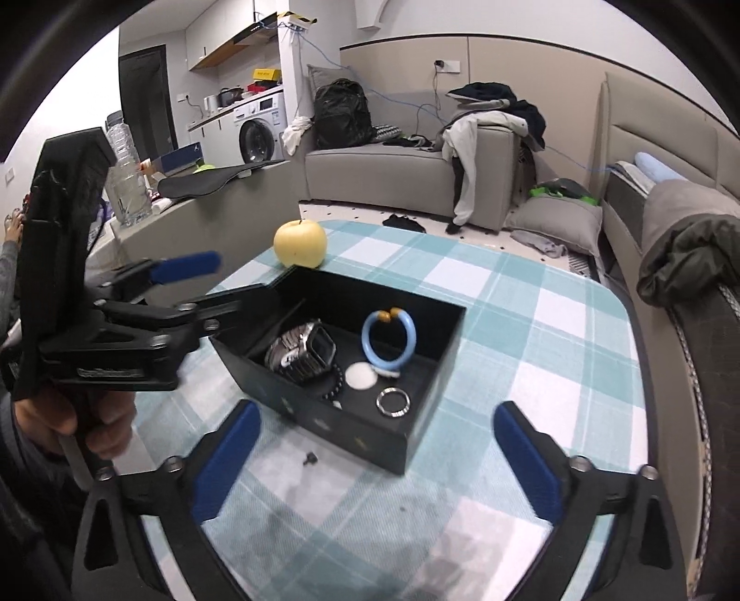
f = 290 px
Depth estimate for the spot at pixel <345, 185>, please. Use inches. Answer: 57.8 in
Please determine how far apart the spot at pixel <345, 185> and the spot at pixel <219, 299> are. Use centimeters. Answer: 155.0 cm
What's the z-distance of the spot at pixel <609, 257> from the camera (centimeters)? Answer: 99.8 cm
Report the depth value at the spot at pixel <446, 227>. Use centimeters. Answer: 130.1 cm
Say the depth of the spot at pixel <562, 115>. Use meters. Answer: 1.109 m
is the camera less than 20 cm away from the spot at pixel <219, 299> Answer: yep
